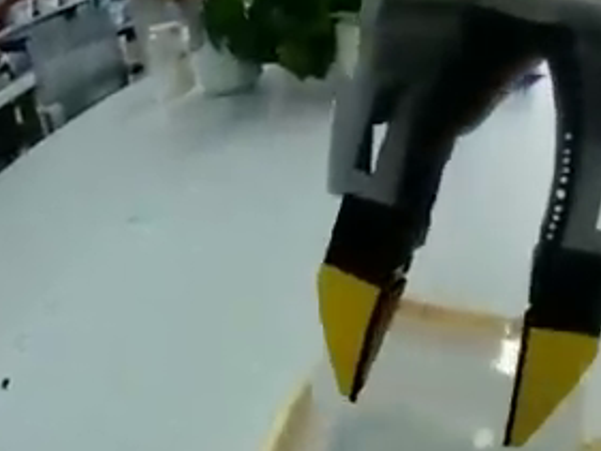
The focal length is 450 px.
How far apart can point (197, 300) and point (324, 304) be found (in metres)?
0.21

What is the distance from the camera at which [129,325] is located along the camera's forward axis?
0.33 m

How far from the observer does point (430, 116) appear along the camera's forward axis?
12.0 cm

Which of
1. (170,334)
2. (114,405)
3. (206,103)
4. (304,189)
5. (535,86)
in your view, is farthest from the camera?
(206,103)

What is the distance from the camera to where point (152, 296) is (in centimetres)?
34.8

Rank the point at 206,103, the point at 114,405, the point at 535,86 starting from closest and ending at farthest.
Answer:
the point at 114,405
the point at 535,86
the point at 206,103

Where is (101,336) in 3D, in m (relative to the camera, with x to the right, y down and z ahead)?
(-0.160, 0.072, 0.324)

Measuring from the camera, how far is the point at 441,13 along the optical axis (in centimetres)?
11.0

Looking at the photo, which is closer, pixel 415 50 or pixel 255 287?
pixel 415 50

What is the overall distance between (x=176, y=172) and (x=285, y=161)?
13.8cm

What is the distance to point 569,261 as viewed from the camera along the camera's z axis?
10.3 cm

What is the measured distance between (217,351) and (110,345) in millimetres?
95

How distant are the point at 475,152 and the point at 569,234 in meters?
0.39

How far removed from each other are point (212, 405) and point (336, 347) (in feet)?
0.47

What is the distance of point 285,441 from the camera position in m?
0.22

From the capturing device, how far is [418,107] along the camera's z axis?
0.12m

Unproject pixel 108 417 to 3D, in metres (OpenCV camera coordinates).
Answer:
(-0.134, 0.110, 0.259)

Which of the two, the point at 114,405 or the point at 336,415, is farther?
the point at 114,405

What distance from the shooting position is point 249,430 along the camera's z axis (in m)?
0.23

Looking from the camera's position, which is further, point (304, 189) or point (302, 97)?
point (302, 97)

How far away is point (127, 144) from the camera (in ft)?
2.22

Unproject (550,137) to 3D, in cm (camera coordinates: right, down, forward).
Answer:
(28.8, -11.8, 48.3)

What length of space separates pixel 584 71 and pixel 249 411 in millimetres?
231
